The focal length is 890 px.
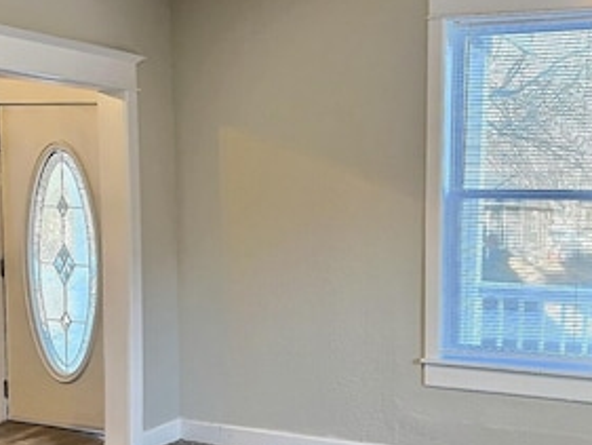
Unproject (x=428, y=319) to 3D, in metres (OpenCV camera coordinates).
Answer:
(0.64, 0.47, 4.26)

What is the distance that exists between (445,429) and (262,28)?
222 centimetres

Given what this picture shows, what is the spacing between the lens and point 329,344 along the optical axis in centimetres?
454

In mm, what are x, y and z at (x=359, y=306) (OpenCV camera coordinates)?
(318, 423, 4454)

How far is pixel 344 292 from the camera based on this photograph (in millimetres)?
4489

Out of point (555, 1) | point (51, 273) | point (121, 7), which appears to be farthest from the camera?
point (51, 273)

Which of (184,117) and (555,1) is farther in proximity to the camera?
(184,117)

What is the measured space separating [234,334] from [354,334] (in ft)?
2.33

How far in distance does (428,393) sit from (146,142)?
1.93 metres

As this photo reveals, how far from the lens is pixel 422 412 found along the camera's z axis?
4315 millimetres

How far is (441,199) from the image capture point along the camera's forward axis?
13.8 feet

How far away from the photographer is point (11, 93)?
17.7 feet

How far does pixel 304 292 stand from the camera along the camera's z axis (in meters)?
4.60

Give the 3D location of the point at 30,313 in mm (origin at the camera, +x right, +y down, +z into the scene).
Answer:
(-1540, 542, 5461)

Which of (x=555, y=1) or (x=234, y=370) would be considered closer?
(x=555, y=1)

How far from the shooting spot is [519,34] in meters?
4.07

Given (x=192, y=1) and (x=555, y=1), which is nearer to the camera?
(x=555, y=1)

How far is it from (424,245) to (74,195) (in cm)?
212

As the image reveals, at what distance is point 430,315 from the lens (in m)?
4.25

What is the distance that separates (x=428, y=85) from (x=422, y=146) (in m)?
0.29

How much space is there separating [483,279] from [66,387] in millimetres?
2613

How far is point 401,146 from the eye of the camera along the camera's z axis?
4.32m

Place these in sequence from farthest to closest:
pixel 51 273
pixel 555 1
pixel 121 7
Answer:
pixel 51 273, pixel 121 7, pixel 555 1
